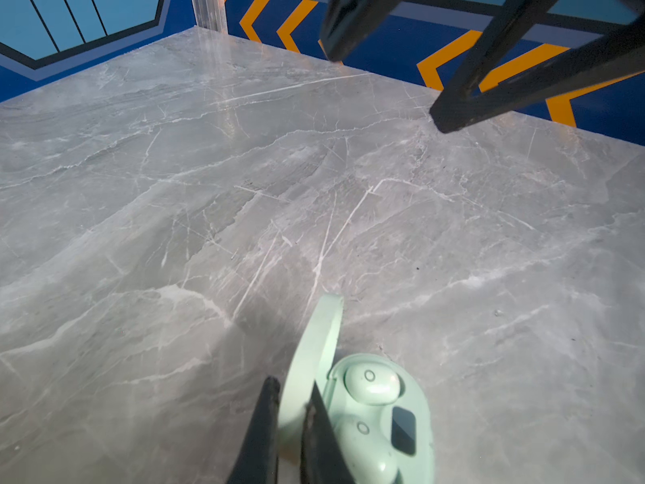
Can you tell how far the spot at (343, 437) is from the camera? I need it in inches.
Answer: approximately 3.6 inches
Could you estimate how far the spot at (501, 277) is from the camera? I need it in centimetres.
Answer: approximately 20.2 centimetres
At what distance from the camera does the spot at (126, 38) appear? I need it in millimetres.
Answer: approximately 383 millimetres
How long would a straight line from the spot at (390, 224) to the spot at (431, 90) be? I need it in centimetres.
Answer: approximately 24.0 centimetres
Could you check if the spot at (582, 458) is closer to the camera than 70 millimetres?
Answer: no
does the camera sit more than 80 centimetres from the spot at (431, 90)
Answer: no
